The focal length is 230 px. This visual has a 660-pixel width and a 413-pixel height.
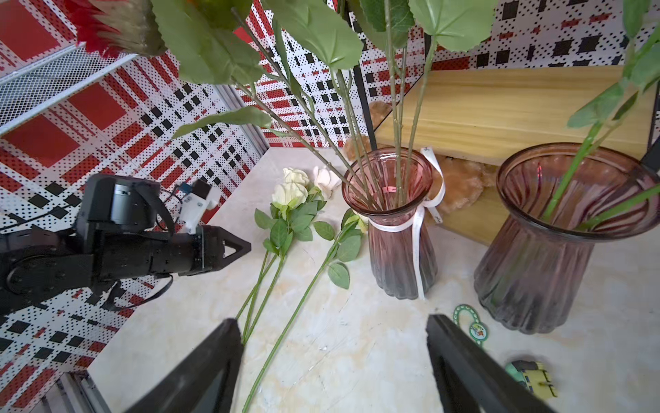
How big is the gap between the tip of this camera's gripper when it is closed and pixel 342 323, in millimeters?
321

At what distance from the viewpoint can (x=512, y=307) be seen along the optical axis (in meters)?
0.27

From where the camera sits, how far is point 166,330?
0.49 meters

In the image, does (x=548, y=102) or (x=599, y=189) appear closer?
(x=599, y=189)

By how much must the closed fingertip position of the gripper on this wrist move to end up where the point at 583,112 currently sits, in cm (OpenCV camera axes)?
(16.3, -10.6, 5.5)

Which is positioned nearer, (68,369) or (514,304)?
(514,304)

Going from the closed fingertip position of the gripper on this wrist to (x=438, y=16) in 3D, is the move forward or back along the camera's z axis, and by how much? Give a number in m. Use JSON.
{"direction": "forward", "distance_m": 0.077}

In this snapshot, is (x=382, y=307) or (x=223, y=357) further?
(x=382, y=307)

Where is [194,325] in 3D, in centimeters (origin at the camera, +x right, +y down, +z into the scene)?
(-28.8, 23.6, 47.9)

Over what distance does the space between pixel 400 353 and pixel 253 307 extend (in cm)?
28.6

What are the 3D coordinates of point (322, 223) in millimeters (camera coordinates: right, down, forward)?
(-21, 41, 493)

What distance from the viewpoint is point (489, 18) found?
0.499 feet

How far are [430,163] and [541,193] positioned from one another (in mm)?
104

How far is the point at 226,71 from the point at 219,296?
1.504 ft

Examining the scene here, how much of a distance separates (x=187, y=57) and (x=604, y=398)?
495 millimetres

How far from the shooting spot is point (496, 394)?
2.40 inches

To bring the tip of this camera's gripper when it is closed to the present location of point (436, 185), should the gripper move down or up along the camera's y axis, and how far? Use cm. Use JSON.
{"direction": "up", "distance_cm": 6.8}

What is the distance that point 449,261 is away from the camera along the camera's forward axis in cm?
39.0

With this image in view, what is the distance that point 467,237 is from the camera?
0.40 m

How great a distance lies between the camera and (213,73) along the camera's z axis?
0.18 metres

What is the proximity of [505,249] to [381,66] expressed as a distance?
43.6cm

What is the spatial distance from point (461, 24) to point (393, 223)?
171mm

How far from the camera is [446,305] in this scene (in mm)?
351

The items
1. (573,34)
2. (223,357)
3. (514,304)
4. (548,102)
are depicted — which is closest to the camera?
(223,357)

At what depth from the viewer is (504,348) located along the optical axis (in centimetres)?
29.8

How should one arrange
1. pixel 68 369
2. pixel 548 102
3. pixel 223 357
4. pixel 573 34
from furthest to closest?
pixel 68 369 > pixel 573 34 > pixel 548 102 > pixel 223 357

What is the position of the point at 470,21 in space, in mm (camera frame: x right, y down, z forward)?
(96, -118, 161)
